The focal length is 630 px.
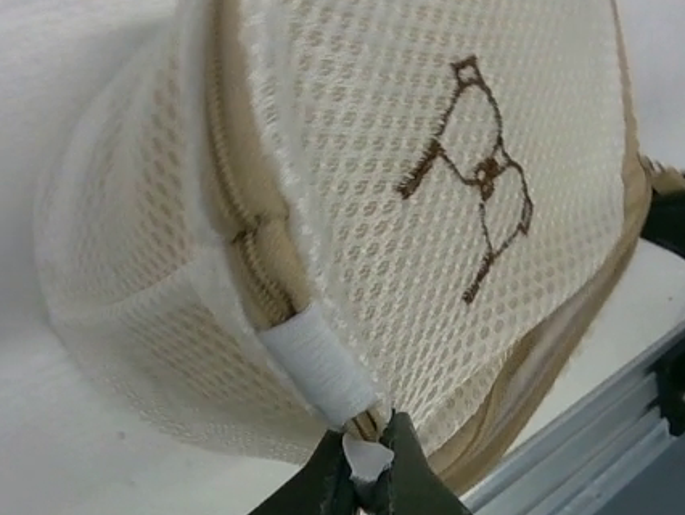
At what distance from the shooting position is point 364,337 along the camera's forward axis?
13.6 centimetres

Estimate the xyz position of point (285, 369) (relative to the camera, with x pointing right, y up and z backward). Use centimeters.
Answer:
(-1.1, -2.1, -12.1)

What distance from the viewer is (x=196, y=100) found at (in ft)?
0.392

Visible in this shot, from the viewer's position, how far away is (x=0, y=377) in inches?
9.31

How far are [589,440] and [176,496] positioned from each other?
281mm

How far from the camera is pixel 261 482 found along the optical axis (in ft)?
0.961

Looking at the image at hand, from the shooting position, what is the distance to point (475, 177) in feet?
0.517

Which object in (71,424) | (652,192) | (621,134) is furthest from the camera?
(71,424)

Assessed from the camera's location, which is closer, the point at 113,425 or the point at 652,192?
the point at 652,192

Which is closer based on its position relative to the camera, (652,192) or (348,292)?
(348,292)

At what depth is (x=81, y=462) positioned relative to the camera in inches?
9.98

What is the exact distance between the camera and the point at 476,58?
0.156 meters

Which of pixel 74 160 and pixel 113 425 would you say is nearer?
pixel 74 160

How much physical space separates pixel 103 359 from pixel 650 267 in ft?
1.182

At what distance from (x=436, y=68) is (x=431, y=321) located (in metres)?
0.060

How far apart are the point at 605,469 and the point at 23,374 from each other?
373 mm

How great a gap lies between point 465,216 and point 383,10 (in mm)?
51

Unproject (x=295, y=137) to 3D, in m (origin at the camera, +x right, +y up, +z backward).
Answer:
(-0.009, 0.023, -0.125)

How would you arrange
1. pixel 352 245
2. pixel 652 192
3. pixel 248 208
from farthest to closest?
1. pixel 652 192
2. pixel 352 245
3. pixel 248 208

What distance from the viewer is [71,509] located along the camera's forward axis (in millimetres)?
254

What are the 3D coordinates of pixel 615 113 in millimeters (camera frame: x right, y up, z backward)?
(87, 46, -195)

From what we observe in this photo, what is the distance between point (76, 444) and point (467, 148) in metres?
0.193

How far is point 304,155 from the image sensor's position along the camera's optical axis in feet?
0.415
